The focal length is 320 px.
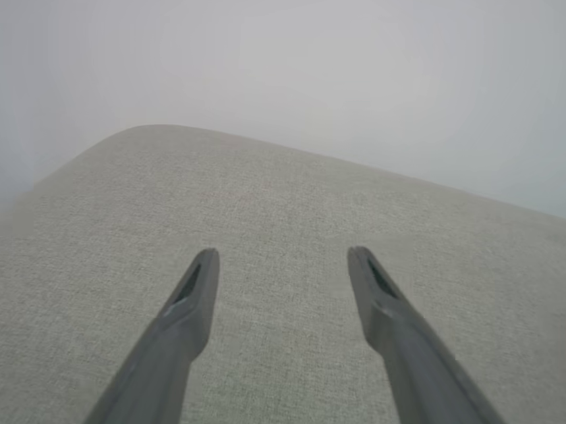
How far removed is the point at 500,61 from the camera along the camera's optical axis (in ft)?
1.63

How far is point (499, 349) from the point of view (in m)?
0.21

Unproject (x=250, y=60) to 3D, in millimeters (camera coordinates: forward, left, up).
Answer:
(555, 58, 264)

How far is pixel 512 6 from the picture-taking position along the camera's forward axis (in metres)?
0.45

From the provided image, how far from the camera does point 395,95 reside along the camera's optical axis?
552 millimetres

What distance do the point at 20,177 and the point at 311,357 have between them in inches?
33.92

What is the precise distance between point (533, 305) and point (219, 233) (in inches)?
10.08

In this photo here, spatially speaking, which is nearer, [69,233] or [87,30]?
[69,233]

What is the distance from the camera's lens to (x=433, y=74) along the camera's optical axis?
52.4 cm

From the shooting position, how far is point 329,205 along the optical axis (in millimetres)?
321

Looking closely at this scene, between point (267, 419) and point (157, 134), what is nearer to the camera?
point (267, 419)

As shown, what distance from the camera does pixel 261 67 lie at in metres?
0.56

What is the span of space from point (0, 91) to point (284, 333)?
79.8 centimetres

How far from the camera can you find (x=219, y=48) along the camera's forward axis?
1.808 ft

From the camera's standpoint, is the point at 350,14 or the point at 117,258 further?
the point at 350,14

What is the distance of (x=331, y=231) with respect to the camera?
28.9 cm

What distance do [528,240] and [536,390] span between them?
6.56 inches

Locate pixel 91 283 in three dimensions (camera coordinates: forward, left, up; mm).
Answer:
(218, 131, -48)

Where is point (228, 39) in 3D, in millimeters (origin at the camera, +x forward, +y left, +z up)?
(541, 94, 293)

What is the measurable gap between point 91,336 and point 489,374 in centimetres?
24.7

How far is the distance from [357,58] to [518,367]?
1.580ft

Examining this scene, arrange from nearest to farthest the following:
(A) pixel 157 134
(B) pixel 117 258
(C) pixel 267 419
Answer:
1. (C) pixel 267 419
2. (B) pixel 117 258
3. (A) pixel 157 134

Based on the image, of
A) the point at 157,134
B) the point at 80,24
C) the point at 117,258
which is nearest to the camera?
the point at 117,258
